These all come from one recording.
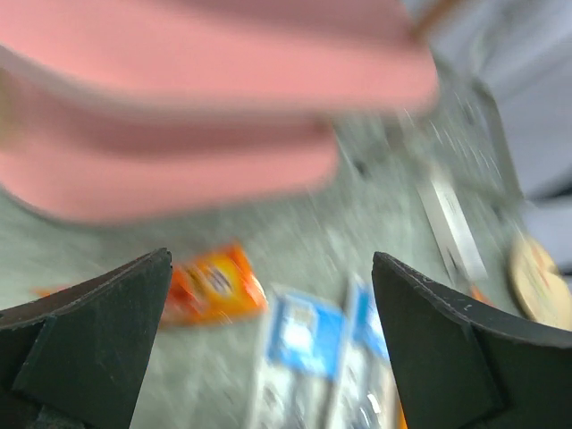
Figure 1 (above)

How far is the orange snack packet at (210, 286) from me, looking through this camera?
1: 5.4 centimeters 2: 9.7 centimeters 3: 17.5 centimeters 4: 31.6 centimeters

4

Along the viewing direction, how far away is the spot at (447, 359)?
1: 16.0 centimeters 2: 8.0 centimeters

2

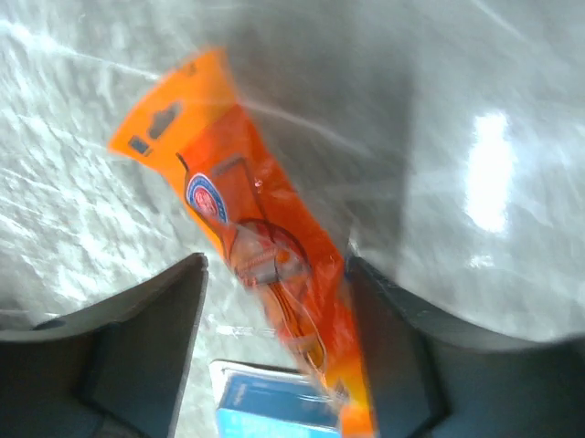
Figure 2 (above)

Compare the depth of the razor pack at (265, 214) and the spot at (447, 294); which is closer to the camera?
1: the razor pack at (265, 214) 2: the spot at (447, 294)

1

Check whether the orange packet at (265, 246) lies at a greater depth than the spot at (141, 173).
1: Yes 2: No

2

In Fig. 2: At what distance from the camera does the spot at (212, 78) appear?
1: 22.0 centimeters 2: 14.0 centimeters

2

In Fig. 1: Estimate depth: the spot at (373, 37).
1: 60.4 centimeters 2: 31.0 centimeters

2

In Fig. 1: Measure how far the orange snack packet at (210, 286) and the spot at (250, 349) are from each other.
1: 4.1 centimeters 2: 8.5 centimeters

2

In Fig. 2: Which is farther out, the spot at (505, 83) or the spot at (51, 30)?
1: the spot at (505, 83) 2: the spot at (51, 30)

2

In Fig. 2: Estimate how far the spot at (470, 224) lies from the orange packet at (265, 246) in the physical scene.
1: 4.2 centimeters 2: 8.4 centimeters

2

